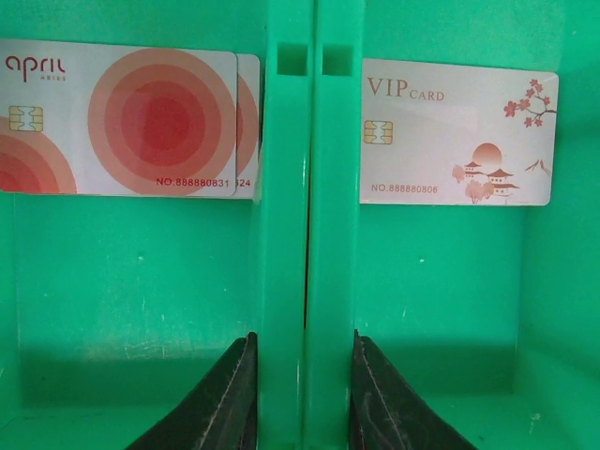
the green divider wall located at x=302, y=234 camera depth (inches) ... 3
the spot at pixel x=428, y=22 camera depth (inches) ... 6
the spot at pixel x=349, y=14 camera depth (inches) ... 3
